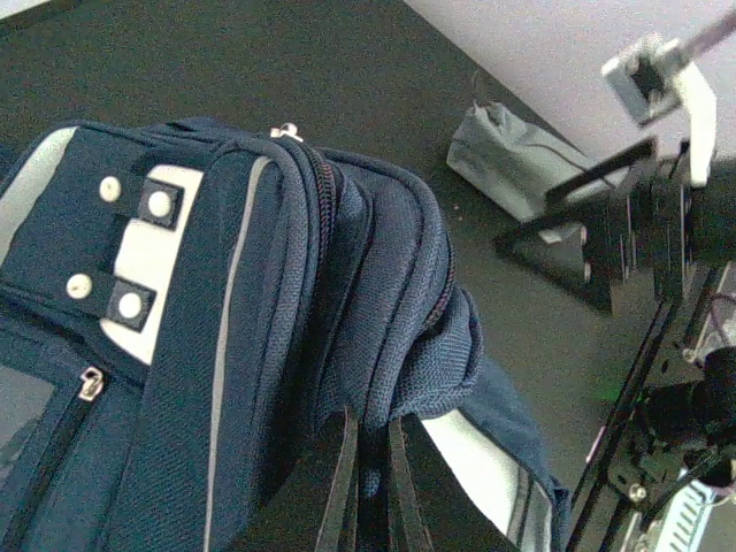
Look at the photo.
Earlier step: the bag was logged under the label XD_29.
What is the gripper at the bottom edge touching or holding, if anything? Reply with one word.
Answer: Backpack
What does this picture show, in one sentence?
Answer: It shows a robot gripper at a navy blue backpack on a dark surface, with a grey pouch and some black equipment nearby.
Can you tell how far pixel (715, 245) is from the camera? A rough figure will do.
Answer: about 23 centimetres
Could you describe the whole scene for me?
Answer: A navy blue backpack with zips, pale trim and white studs fills much of the view, with dark gripper fingers reaching in from the bottom edge. A small grey pouch lies on the dark surface behind it, near a pale wall. On the right there is some blurry black equipment with cables and a white part.
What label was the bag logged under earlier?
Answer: The bag was logged under the label XD_29.
